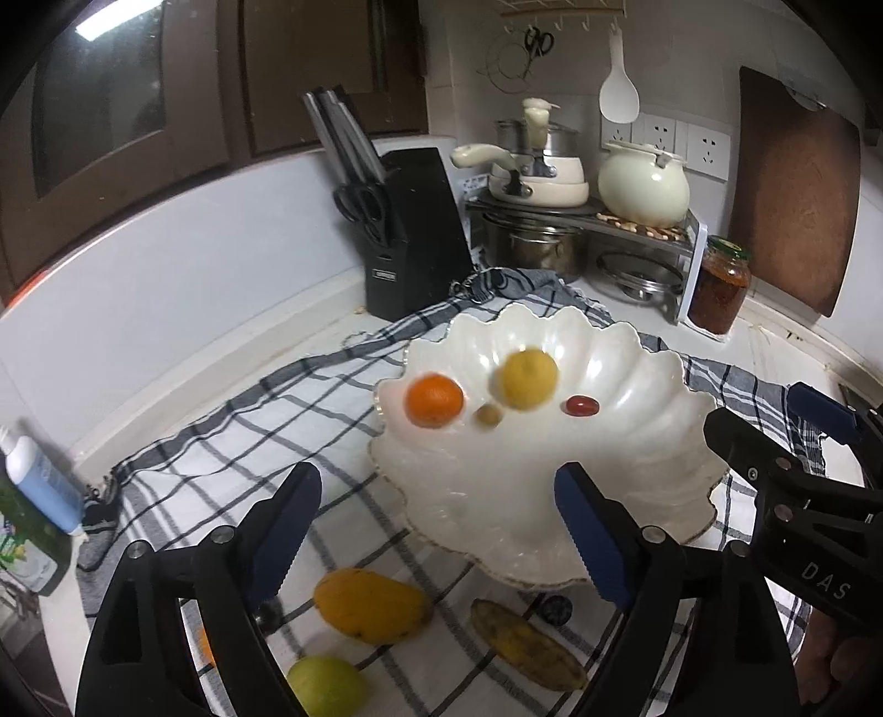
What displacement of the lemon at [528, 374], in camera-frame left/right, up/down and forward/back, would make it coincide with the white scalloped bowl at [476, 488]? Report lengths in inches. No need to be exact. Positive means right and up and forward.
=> -2, -4, -2
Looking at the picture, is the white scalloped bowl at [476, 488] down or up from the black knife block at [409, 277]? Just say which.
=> down
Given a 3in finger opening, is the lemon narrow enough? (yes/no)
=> yes
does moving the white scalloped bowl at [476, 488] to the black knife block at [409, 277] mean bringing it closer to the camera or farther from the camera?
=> farther
